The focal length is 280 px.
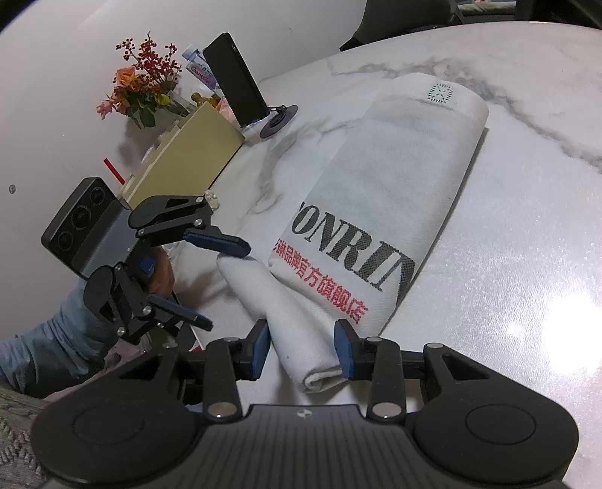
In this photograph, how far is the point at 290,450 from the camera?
0.043m

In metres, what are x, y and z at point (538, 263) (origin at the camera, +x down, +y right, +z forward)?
(0.001, 0.127, 0.111)

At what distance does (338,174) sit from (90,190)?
0.752 ft

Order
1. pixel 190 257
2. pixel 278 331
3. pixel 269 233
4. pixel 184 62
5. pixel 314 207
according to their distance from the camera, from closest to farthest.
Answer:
pixel 278 331, pixel 314 207, pixel 269 233, pixel 190 257, pixel 184 62

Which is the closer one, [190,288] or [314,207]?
[314,207]

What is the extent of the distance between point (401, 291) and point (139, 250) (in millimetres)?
214

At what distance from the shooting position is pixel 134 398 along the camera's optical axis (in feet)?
0.170

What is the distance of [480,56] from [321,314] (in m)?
0.347

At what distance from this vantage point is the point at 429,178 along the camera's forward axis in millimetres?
158

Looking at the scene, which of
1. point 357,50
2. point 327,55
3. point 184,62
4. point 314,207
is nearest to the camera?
point 314,207

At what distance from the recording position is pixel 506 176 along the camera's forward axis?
14.5cm

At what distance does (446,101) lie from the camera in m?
0.164

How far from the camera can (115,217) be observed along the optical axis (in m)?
0.233

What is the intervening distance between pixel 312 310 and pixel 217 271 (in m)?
0.188

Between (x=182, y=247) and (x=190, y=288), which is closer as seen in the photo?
(x=190, y=288)

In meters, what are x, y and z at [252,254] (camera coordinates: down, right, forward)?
(-0.008, -0.054, 0.291)

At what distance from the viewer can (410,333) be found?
14.7 cm

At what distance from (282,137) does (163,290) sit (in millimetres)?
287

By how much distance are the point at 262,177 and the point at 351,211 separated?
0.224 m

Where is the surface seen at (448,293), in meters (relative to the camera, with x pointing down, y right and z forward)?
(0.018, 0.082, 0.143)

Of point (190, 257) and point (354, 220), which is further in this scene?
point (190, 257)

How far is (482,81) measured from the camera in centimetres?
19.6

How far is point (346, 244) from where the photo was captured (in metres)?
0.177
